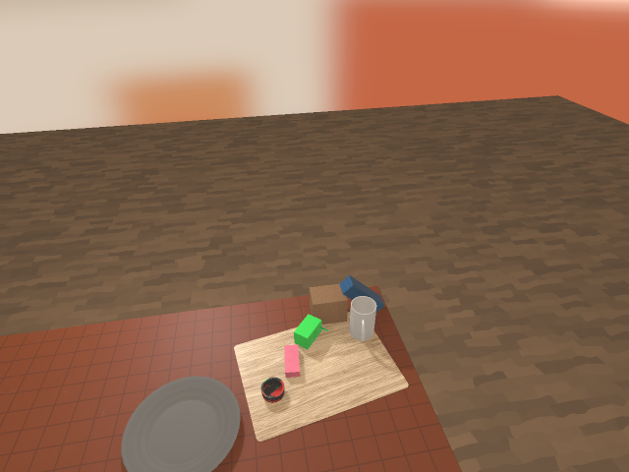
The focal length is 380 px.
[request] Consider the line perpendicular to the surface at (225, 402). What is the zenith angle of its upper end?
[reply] about 19°
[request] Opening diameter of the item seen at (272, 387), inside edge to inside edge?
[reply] about 46 mm
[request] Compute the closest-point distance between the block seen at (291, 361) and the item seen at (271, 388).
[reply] about 21 mm
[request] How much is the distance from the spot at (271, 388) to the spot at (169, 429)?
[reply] about 239 mm
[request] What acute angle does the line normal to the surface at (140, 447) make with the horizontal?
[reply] about 72°
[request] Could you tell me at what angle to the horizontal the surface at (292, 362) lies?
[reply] about 0°
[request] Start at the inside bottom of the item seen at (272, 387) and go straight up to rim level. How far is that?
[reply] about 20 mm
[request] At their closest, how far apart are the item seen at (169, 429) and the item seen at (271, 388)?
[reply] about 58 mm
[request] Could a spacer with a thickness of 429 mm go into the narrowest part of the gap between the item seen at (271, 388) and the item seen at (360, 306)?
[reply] no
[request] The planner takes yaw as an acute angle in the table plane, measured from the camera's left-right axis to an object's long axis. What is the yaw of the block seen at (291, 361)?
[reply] about 85°
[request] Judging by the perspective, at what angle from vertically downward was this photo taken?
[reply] about 54°
